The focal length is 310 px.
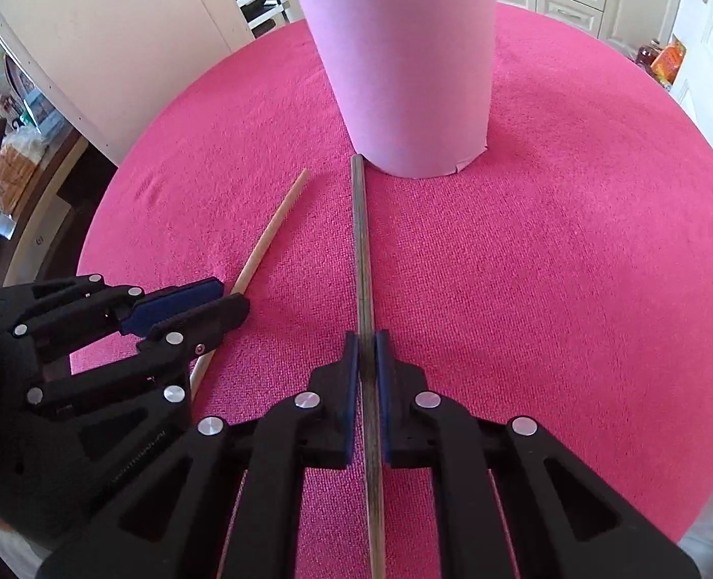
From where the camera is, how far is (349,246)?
15.3cm

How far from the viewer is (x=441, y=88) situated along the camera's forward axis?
0.340ft

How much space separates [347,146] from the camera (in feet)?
0.576

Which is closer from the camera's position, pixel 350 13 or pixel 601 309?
pixel 350 13

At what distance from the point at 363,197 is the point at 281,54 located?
21.9 cm

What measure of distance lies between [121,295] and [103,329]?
2.1 cm

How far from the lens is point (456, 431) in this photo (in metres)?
0.067

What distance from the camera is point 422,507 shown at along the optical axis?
10.7cm

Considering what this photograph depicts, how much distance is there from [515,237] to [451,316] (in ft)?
0.166

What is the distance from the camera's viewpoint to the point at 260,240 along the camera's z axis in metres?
0.162

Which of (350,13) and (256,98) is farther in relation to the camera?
(256,98)

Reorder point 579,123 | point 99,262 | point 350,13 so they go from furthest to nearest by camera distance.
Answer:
point 99,262, point 579,123, point 350,13

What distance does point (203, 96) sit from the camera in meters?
0.248

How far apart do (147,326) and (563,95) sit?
293 mm

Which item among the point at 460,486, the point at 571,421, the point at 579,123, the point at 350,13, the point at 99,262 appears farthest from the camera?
the point at 99,262

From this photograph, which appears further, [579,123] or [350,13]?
[579,123]

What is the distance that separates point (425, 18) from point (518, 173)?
0.101 m

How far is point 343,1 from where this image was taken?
0.230 feet

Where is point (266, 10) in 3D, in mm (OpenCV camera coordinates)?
(-283, -823, 621)

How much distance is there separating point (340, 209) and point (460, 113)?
7.9 cm

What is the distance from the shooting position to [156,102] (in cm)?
31.2

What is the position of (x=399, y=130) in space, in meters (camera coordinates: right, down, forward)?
(0.020, -0.073, 0.129)

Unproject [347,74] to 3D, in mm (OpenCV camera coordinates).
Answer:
(-4, -89, 108)
